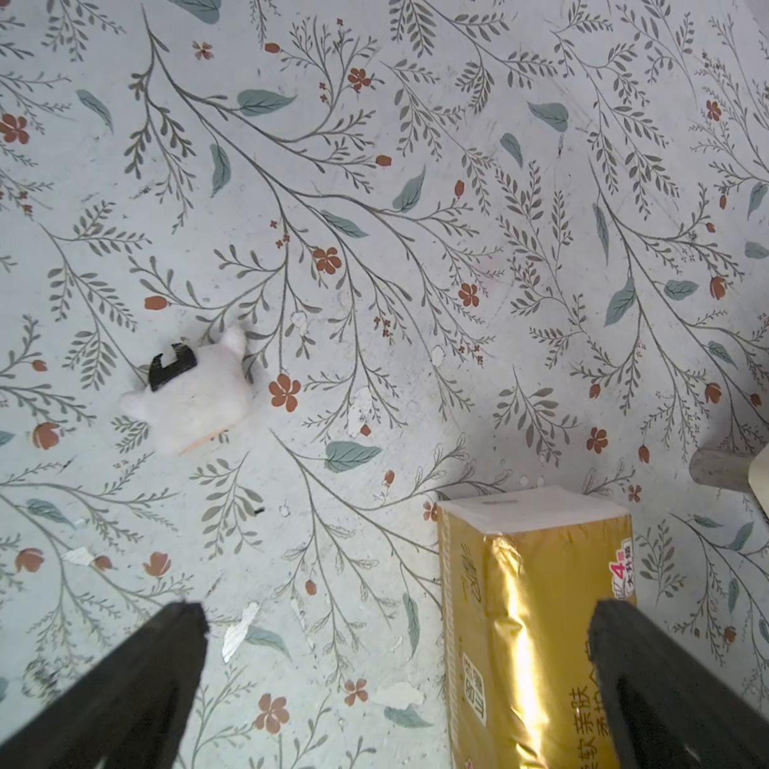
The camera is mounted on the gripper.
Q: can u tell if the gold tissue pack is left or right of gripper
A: right
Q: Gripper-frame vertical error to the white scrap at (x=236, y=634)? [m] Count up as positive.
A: -0.126
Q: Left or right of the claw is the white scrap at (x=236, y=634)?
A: left
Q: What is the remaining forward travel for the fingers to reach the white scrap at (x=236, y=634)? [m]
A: 0.084
